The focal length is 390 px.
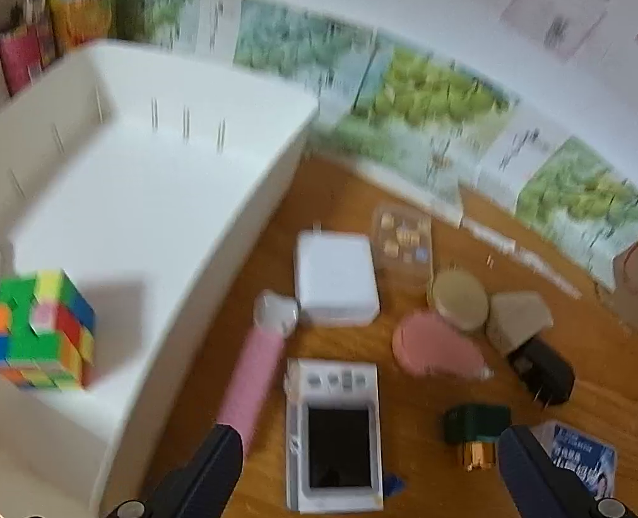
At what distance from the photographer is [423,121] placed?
392 mm

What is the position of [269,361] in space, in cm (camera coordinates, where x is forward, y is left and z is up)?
(22.3, 3.0, -5.9)

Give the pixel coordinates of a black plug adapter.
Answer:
[543, 370]

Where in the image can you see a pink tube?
[255, 373]

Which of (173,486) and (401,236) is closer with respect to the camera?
(173,486)

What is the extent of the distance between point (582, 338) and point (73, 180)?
0.505 metres

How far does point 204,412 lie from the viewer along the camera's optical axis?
0.219 metres

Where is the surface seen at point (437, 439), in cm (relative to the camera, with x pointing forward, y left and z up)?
(23.7, -8.0, -12.3)

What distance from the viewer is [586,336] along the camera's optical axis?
317 mm

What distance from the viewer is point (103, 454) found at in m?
0.190

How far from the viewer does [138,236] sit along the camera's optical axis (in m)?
0.278

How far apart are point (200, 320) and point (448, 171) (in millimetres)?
299

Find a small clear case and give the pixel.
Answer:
(404, 240)

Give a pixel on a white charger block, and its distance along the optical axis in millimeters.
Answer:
(336, 278), 256 millimeters

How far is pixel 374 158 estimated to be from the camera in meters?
0.374

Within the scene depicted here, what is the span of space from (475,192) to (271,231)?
22.2cm

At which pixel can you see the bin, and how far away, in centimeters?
(126,259), 26.5 centimeters

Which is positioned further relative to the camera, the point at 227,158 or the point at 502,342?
the point at 227,158

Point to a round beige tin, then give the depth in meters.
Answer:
(459, 297), 0.288 meters

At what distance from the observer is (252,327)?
0.256 metres

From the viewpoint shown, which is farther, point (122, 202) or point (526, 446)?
point (122, 202)

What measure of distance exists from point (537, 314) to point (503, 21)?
267mm

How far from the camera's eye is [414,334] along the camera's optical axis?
0.261 meters
